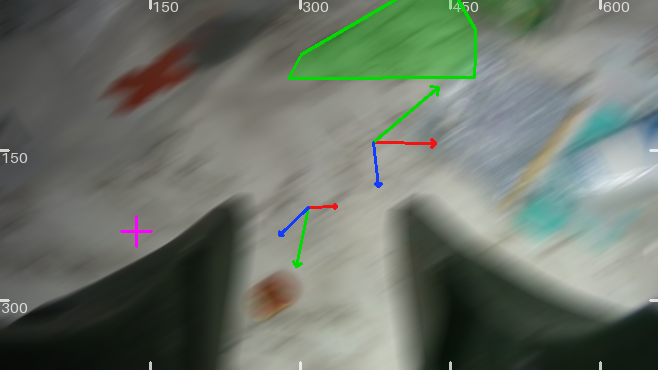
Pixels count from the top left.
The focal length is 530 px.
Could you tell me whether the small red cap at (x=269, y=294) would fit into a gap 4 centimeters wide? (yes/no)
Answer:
Yes
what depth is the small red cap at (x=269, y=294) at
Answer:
Roughly 36.6 centimeters
